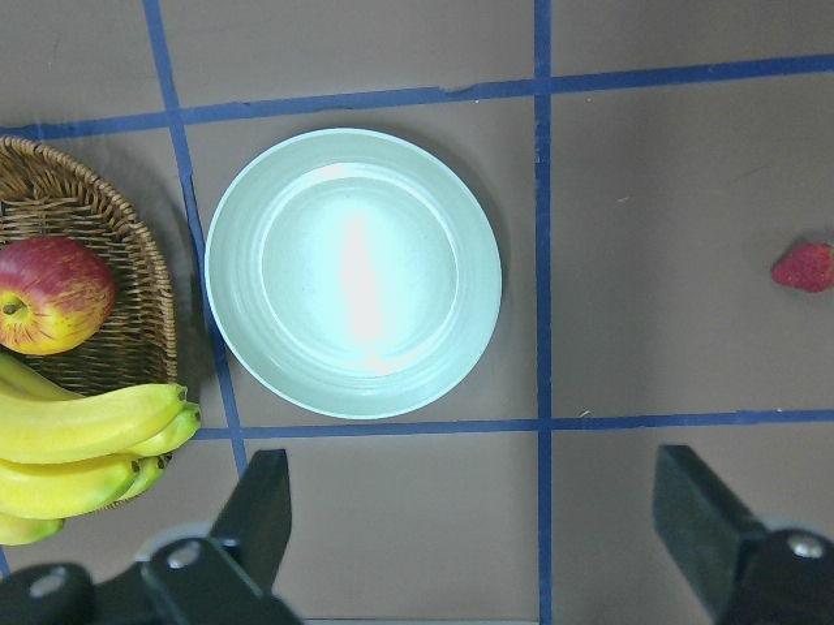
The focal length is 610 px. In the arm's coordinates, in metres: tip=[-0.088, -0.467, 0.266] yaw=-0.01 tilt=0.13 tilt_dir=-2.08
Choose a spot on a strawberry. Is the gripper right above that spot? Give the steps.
Strawberry: pixel (805, 267)
Spot straight below the gripper: (476, 251)
Gap right in the image ≈ 0.204 m
Gap up in the image ≈ -0.010 m
Image right, in the arm's axes = (cos(yaw), sin(yaw)) = (cos(-0.01), sin(-0.01)) = (1.000, -0.010)
Image up, in the arm's axes = (-sin(yaw), cos(yaw)) = (0.010, 1.000)
Move = gap right * image right + gap up * image up = 0.204 * (1.000, -0.010) + (-0.010) * (0.010, 1.000) = (0.204, -0.012) m
Goal = tip + move = (-0.088, -0.467) + (0.204, -0.012) = (0.116, -0.479) m
Distance to move = sqrt(0.204^2 + (-0.012)^2) = 0.204 m
Lined up (within 0.02 m)? 0.204 >= 0.02, so no
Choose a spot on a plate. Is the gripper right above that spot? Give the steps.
Plate: pixel (355, 263)
Spot straight below the gripper: (476, 251)
Gap right in the image ≈ -0.082 m
Gap up in the image ≈ -0.012 m
Image right, in the arm's axes = (cos(yaw), sin(yaw)) = (cos(-0.01), sin(-0.01)) = (1.000, -0.010)
Image up, in the arm's axes = (-sin(yaw), cos(yaw)) = (0.010, 1.000)
Move = gap right * image right + gap up * image up = -0.082 * (1.000, -0.010) + (-0.012) * (0.010, 1.000) = (-0.082, -0.011) m
Goal = tip + move = (-0.088, -0.467) + (-0.082, -0.011) = (-0.170, -0.478) m
Distance to move = sqrt((-0.082)^2 + (-0.011)^2) = 0.083 m
Lined up (within 0.02 m)? 0.083 >= 0.02, so no
